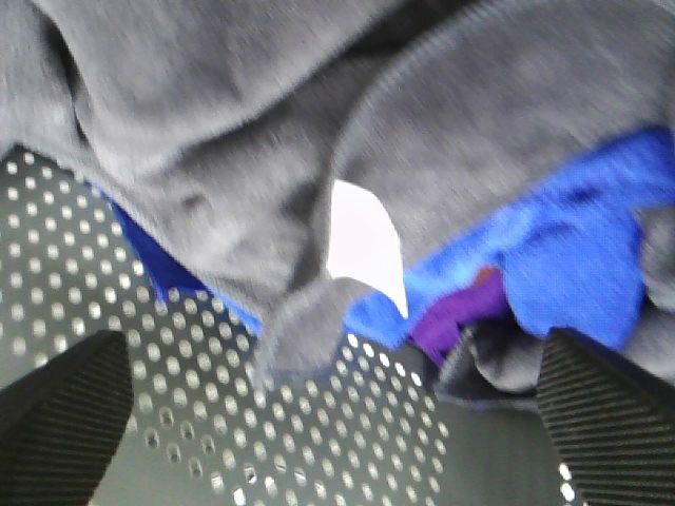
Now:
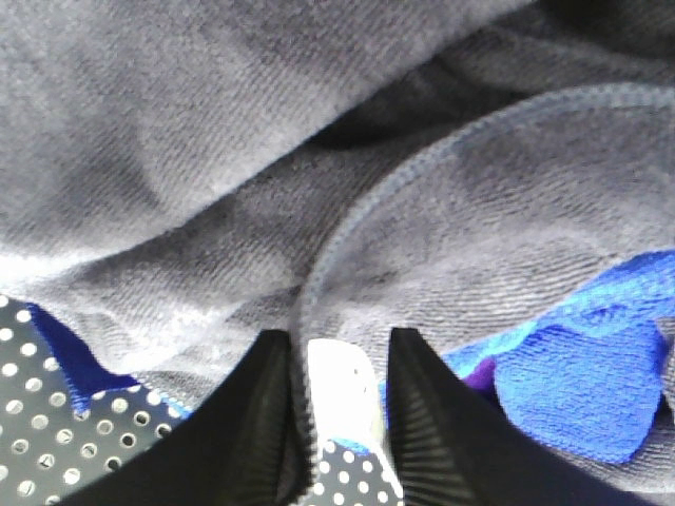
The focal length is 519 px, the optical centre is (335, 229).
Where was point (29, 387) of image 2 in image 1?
[120, 280]
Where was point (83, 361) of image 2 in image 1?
[161, 263]
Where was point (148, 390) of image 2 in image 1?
[212, 296]
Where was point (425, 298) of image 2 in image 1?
[439, 181]
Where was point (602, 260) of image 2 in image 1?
[577, 140]
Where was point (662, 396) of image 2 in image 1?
[643, 286]
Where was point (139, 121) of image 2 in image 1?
[228, 31]
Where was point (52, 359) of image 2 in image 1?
[137, 261]
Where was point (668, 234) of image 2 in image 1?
[628, 116]
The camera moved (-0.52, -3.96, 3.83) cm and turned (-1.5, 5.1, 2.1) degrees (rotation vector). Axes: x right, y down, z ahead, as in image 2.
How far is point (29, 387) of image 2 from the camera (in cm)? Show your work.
In image 1: (120, 280)
Lens distortion: small
Corrected for the turn = (120, 280) rotated by (1.5, -5.1, -2.1) degrees = (66, 277)
Shift in y = 277 - 387 = -110 px
Pixels from centre = 277 - 229 = 48 px
Depth = (focal length * move down - pixels from centre * move ahead) / shift = (519 * (-3.96) - 48 * 3.83) / (-110) = (-2055.24 - 183.84) / (-110) = -2239.08 / (-110) = 20.4 cm
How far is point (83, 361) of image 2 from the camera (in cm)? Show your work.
In image 1: (161, 263)
Lens distortion: small
Corrected for the turn = (161, 263) rotated by (1.5, -5.1, -2.1) degrees = (109, 258)
Shift in y = 258 - 361 = -103 px
Pixels from centre = 258 - 229 = 29 px
Depth = (focal length * move down - pixels from centre * move ahead) / shift = (519 * (-3.96) - 29 * 3.83) / (-103) = (-2055.24 - 111.07) / (-103) = -2166.31 / (-103) = 21.0 cm
